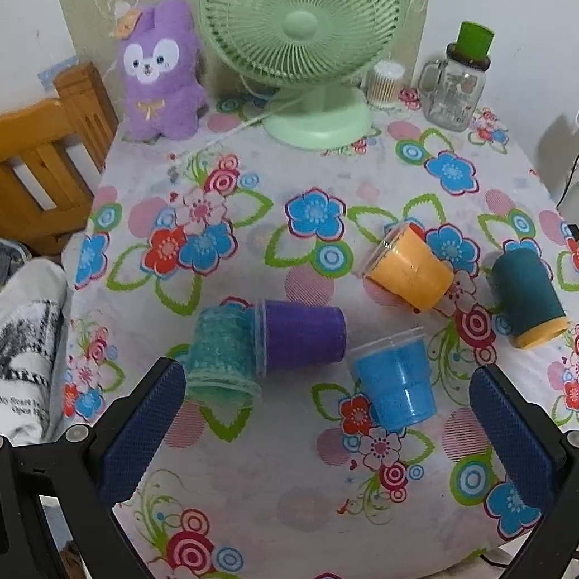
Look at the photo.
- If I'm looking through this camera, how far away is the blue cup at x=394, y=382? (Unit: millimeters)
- 276 mm
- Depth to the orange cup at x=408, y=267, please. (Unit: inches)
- 12.8 in
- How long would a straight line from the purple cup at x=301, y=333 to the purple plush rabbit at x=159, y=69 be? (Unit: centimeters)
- 41.0 cm
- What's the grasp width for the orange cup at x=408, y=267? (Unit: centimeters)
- 8.2 cm
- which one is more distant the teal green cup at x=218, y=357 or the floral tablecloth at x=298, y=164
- the floral tablecloth
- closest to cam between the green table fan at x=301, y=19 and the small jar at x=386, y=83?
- the green table fan
